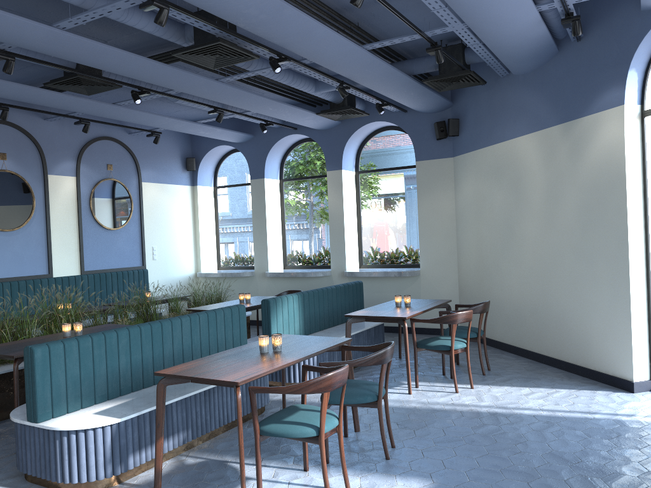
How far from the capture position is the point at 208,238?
441 inches

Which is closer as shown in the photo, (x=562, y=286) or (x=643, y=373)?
(x=643, y=373)

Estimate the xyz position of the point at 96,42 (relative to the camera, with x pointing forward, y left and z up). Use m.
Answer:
(5.22, 2.11, 1.87)

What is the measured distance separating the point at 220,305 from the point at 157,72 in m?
2.94

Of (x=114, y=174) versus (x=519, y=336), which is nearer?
(x=519, y=336)

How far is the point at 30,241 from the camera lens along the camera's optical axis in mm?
8114

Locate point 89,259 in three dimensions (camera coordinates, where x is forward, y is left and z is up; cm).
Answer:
(895, 375, -25)

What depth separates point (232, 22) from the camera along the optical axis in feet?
15.6

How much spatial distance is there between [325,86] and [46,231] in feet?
15.1

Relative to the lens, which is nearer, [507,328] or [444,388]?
[444,388]

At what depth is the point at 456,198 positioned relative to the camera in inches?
330

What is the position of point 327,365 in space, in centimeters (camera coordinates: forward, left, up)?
(387, -2, -83)

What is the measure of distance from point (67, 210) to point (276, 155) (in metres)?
3.68

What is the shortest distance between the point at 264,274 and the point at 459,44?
534 cm

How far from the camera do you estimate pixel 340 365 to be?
3864 mm

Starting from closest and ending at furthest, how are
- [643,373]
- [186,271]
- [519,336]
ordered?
1. [643,373]
2. [519,336]
3. [186,271]

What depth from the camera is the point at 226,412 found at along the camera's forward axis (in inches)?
182

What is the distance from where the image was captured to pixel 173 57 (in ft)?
22.1

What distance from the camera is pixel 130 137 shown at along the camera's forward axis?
9.73 m

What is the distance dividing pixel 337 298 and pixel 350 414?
2.31m

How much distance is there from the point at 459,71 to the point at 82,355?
16.5 ft

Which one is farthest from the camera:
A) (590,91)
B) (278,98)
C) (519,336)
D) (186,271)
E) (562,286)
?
(186,271)

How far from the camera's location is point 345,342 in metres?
4.42
